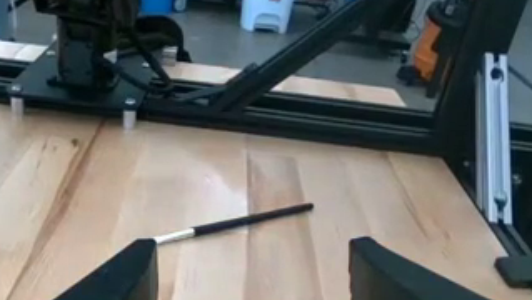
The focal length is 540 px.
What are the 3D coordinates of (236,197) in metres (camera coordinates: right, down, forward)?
(-0.025, 0.038, 0.427)

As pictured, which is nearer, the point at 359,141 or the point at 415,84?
the point at 359,141

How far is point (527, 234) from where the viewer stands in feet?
1.90

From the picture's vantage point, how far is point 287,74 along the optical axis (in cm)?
51.1

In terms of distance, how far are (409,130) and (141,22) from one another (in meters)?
0.34

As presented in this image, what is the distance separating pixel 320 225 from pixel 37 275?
0.675 feet

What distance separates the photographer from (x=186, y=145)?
0.49 m

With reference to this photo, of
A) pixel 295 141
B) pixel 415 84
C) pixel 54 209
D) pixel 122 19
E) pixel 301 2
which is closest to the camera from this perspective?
pixel 54 209

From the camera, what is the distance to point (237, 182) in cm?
44.8

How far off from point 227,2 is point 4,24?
2454 mm

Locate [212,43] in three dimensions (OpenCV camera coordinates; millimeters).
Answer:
(-352, -678, 3492)

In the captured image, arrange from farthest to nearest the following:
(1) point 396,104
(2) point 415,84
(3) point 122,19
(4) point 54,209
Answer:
(2) point 415,84 > (1) point 396,104 > (3) point 122,19 > (4) point 54,209

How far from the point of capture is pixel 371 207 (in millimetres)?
449

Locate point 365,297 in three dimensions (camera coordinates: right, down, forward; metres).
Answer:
(0.017, 0.026, 0.096)

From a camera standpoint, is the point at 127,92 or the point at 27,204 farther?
the point at 127,92

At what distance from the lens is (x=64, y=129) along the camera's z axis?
47.8cm

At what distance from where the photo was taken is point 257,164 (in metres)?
0.48

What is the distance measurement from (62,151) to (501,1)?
1.295ft

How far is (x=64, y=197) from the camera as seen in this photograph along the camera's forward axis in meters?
0.39

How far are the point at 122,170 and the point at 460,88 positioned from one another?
1.044ft

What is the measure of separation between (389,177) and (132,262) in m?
0.43

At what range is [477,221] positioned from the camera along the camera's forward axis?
0.46m

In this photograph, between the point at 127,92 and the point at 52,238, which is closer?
the point at 52,238
